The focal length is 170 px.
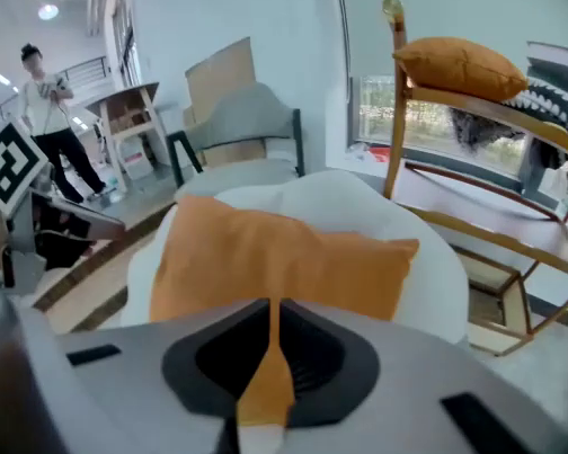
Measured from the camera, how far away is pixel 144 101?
0.842 meters

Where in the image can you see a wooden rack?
(471,208)

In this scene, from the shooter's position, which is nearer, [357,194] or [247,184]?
[357,194]

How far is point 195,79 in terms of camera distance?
0.781 m

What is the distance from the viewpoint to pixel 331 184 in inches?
13.61

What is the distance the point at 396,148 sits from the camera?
0.279 m

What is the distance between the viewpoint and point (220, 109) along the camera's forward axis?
65.3 centimetres

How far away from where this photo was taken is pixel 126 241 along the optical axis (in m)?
0.822

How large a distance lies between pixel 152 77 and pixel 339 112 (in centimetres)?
205.1

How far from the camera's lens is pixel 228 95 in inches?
25.43

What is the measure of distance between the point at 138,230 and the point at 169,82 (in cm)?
132.0

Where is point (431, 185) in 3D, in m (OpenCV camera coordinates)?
(0.441, -0.118, 0.413)

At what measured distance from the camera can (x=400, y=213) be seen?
0.902 feet

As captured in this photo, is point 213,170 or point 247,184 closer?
point 247,184

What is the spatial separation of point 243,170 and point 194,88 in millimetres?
860

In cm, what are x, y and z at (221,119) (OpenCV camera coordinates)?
(-28.5, -49.4, 66.8)

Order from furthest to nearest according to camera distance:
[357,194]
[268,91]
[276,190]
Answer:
[268,91], [276,190], [357,194]

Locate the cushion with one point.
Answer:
(268, 261)

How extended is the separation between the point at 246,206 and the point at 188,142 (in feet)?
1.540
